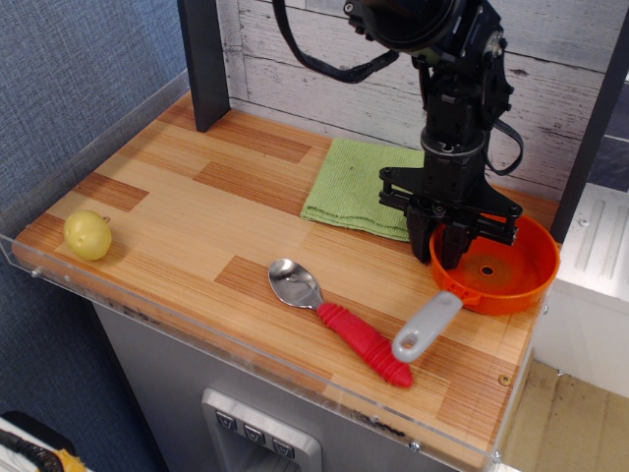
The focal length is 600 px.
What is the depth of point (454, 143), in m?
0.371
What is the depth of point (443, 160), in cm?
38.5
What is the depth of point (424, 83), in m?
0.364
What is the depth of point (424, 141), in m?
0.383
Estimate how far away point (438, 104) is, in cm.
36.2
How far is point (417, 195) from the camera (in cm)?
41.8
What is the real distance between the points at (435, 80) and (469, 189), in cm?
7.7
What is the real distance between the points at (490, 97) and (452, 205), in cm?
8.2
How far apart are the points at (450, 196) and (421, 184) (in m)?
0.029
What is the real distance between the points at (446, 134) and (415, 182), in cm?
6.0
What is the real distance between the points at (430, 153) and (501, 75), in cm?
6.2
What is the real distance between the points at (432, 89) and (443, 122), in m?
0.021
